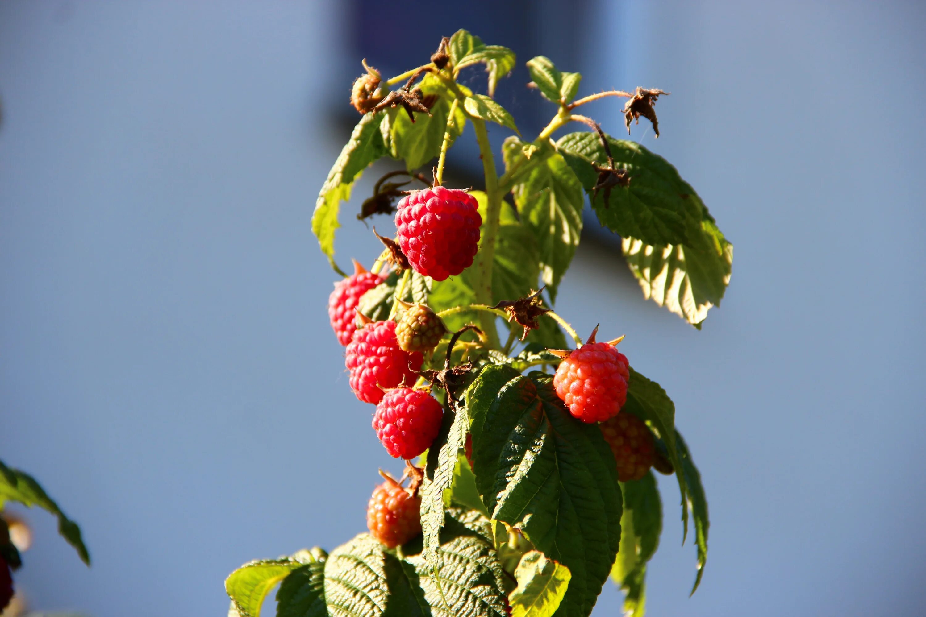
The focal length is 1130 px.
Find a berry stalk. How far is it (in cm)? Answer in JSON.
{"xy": [487, 230], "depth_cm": 25.7}
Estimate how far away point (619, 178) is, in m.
0.25
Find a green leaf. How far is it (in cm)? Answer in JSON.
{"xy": [658, 227], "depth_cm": 25.2}
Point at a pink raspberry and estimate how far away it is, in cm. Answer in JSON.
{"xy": [439, 230], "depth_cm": 22.1}
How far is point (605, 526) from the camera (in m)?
0.22
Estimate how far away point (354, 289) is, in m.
0.27
